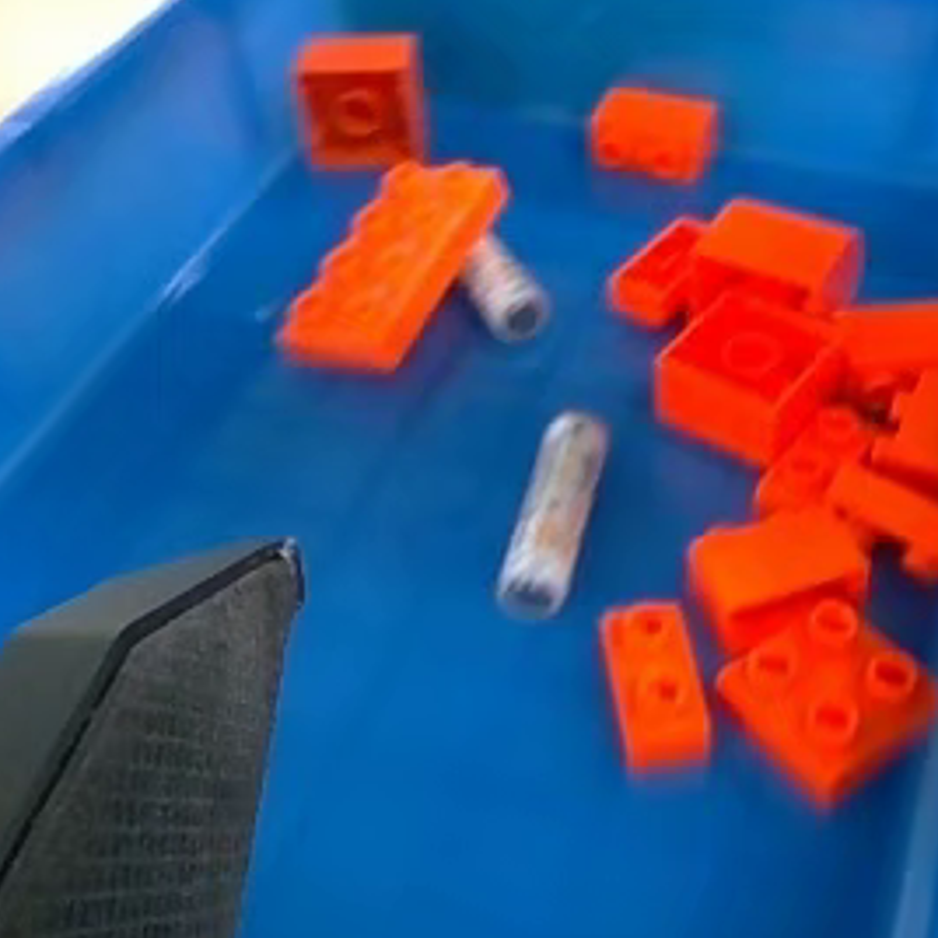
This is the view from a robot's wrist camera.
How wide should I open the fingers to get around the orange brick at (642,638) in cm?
1.4
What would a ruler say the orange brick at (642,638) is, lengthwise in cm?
3.0
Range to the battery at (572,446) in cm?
27.1
